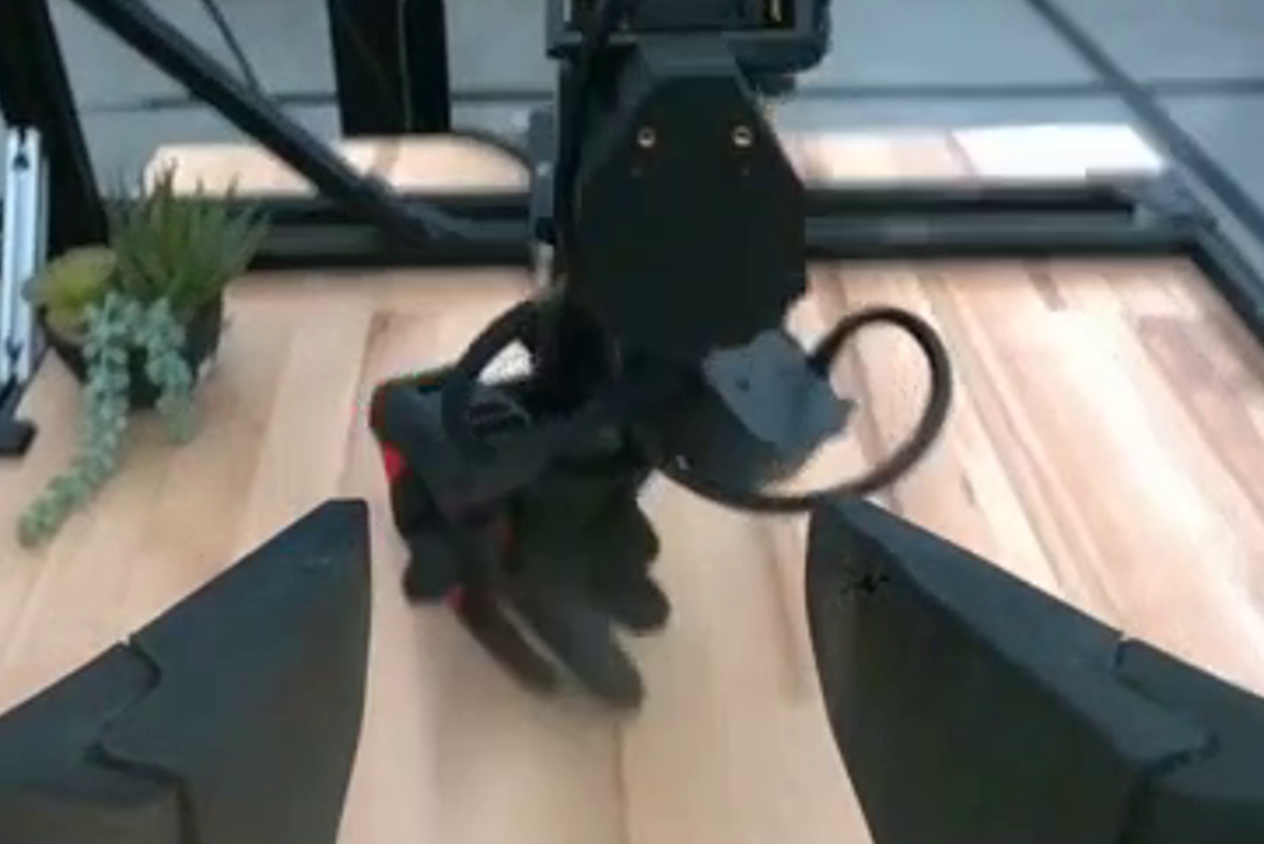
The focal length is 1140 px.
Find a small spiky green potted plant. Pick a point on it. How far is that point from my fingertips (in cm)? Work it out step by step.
Where the fingertips would meet: at (597, 544), depth ≈ 10.9 cm
Small spiky green potted plant: at (127, 295), depth ≈ 60.3 cm
Forward = object depth − fingertip depth = 60.3 − 10.9 = 49.4 cm
Right of the fingertips ≈ -20.2 cm
Down from the fingertips ≈ -4.8 cm
Total distance = √(forward² + right² + down²) = √(49.4² + (-20.2)² + (-4.8)²) = 53.6 cm
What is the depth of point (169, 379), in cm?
60.2
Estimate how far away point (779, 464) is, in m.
0.359
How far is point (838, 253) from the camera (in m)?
0.738
